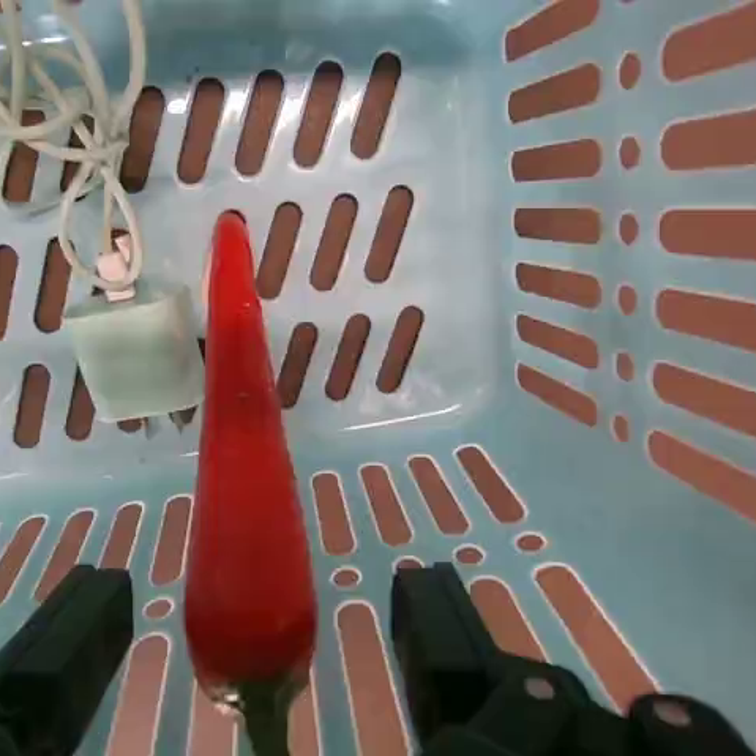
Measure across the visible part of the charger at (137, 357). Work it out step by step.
True size ≈ 4.4 cm
Opposite edges: (125, 302), (151, 416)
Size in the image = √((151 − 125)² + (416 − 302)²) = 117 px
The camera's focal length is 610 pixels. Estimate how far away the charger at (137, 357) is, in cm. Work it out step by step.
Distance = focal length × true size / size in the image = 610 × 4.4 / 117 = 22.9 cm
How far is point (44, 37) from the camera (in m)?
0.205
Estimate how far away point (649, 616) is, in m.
0.151
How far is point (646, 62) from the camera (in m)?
0.145
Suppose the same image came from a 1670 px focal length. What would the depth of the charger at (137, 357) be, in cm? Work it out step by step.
Distance = focal length × true size / size in the image = 1670 × 4.4 / 117 = 62.8 cm
